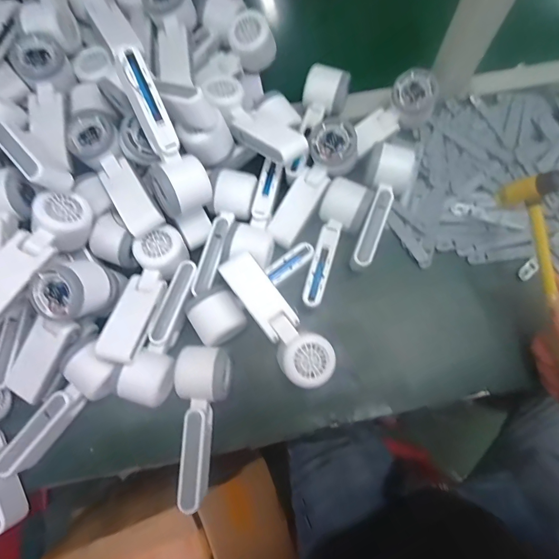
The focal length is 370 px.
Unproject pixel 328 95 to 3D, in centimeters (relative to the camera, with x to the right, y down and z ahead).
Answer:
(6.6, -24.4, 49.6)

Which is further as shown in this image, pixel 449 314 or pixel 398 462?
pixel 398 462

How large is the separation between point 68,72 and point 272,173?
11.36 inches

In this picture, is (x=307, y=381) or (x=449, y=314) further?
(x=449, y=314)

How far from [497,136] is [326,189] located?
25.3 cm

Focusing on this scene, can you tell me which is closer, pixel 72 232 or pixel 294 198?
pixel 72 232

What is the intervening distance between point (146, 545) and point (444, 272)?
64.9 centimetres

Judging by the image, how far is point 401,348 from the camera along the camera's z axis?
0.463m

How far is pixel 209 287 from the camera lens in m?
0.448

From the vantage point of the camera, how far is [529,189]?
1.285 feet

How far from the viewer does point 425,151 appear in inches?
19.82

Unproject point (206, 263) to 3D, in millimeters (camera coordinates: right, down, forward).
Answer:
(-88, -19, 452)

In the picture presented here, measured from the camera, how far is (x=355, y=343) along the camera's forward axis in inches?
18.31

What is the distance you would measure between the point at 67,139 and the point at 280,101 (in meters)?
0.264

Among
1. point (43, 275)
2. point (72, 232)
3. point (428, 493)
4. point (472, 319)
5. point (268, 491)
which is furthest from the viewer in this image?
point (268, 491)

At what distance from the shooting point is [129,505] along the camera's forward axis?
0.631 m

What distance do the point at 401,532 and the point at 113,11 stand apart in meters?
0.834

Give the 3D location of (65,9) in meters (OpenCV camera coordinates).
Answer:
(-0.275, -0.348, 0.492)

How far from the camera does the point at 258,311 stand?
1.347 ft

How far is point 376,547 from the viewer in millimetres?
544

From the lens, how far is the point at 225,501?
629mm

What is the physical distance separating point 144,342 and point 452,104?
52.2 centimetres

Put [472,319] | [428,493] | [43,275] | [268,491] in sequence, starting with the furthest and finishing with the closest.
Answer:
[268,491] → [428,493] → [472,319] → [43,275]
